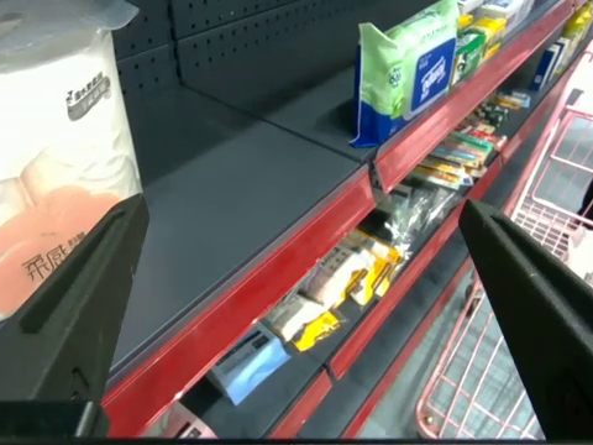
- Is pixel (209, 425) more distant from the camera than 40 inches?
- No
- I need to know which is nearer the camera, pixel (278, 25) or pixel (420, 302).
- Pixel (278, 25)
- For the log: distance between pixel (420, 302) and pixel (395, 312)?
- About 3.5 inches
